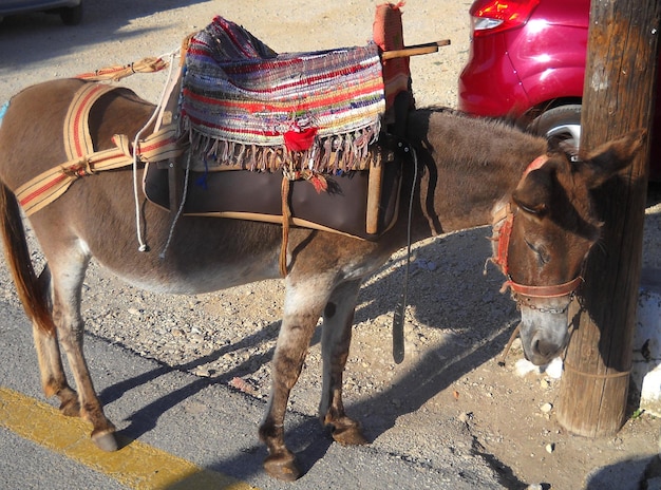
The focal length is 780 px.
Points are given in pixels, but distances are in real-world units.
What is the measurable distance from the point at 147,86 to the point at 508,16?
5.24 metres

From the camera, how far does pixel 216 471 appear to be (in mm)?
3443

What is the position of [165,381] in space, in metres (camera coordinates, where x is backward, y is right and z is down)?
(-4.10, -0.87, 0.72)

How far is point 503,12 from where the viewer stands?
549cm

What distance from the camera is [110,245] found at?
3369 mm

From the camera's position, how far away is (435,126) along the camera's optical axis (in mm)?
3143

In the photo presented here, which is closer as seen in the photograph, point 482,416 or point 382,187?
point 382,187

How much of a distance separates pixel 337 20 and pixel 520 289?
9495mm

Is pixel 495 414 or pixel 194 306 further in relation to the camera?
pixel 194 306

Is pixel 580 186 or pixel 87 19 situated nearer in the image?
pixel 580 186

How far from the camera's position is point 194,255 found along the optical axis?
10.9 feet

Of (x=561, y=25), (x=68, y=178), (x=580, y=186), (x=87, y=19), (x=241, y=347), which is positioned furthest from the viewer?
(x=87, y=19)

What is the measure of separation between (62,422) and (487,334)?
2.35m

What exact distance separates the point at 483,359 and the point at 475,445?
2.43 feet

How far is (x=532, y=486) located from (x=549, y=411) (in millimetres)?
610

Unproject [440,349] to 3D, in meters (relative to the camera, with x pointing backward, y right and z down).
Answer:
(-4.39, 0.62, 0.59)

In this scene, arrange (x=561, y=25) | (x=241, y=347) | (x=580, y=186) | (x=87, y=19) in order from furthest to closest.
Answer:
(x=87, y=19) > (x=561, y=25) > (x=241, y=347) > (x=580, y=186)

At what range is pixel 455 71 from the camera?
914 cm

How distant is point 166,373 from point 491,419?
172 centimetres

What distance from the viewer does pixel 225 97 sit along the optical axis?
10.2 ft

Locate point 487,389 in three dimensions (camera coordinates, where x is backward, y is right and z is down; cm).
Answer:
(-405, 82, 75)

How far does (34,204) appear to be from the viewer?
343cm

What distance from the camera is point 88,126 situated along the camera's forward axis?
3.29 m
